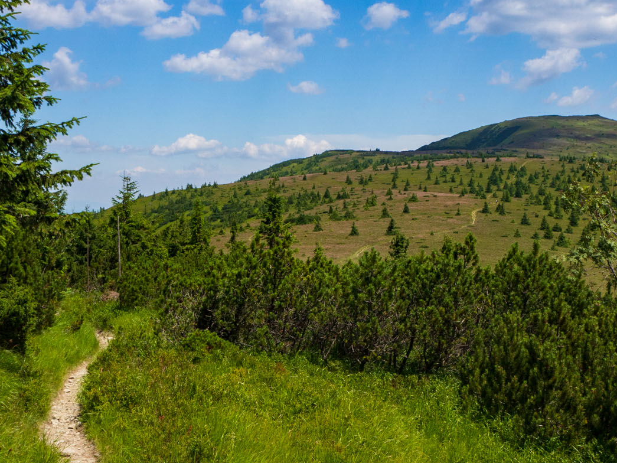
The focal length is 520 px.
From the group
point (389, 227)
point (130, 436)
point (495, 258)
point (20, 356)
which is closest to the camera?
point (130, 436)

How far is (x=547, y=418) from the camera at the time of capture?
23.7 ft

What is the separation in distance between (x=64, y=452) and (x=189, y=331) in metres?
4.78

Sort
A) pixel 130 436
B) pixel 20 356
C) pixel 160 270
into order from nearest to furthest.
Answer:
pixel 130 436 < pixel 20 356 < pixel 160 270

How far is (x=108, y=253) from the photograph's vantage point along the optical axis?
31.4 metres

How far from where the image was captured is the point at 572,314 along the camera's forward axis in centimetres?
997

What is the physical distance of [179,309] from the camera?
1211cm

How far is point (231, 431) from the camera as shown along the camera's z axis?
6775 mm

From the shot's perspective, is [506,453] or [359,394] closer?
[506,453]

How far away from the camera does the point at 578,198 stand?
15091 millimetres

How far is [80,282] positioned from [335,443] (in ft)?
72.5

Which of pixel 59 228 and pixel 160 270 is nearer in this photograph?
pixel 59 228

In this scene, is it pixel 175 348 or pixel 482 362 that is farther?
pixel 175 348

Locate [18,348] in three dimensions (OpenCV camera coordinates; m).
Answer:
(-5.71, 2.37, 10.47)

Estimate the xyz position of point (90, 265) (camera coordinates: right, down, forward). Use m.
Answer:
(-11.93, 2.04, 29.40)

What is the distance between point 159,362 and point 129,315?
751 cm

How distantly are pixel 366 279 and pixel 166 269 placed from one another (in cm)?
1009

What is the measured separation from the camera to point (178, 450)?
6.17 meters

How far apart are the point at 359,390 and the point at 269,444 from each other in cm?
341

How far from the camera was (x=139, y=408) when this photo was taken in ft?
25.3

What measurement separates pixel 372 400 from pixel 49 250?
11.6m

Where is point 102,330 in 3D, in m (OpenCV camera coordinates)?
(-6.13, 3.05, 15.77)

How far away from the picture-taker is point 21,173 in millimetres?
9215
